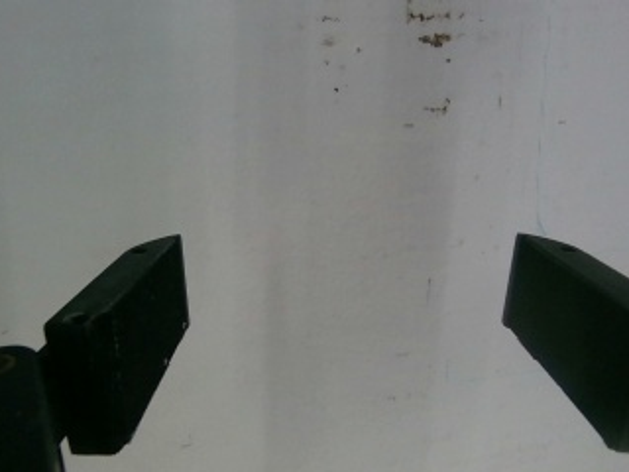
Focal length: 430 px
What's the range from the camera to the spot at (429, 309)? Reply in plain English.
0.238 m, roughly.

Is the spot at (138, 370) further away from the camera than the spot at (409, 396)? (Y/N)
N.

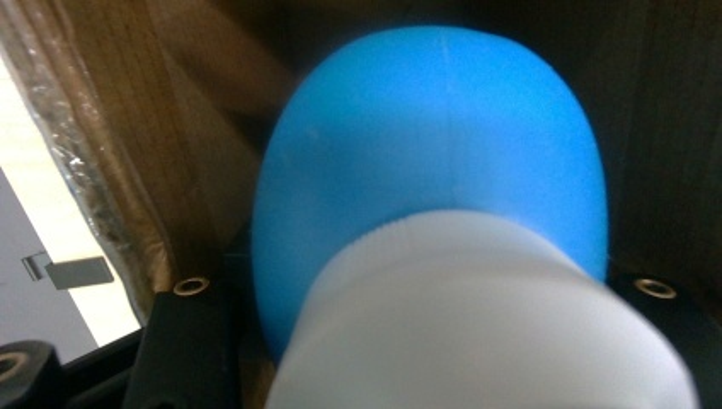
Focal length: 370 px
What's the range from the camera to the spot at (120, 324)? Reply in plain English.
0.286 m, roughly.

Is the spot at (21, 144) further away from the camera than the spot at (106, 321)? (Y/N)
N.

